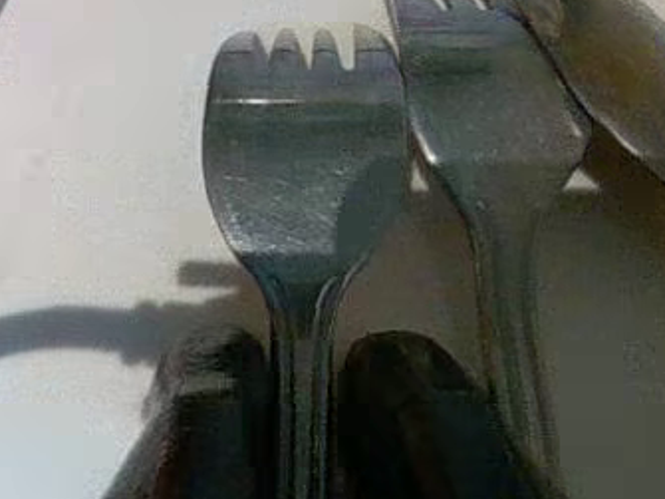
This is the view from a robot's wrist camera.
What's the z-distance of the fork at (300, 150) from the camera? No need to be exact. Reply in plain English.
From where the picture was taken, the fork at (300, 150) is about 0.11 m away.
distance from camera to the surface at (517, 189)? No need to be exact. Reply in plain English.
From the viewpoint of this photo, the surface at (517, 189) is 0.11 m away.
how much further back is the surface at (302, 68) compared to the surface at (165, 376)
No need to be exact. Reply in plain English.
Taking the surface at (165, 376) as the reference, the surface at (302, 68) is farther away by 0.03 m.
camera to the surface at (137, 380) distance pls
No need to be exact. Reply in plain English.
The range from the camera to the surface at (137, 380) is 0.10 m.
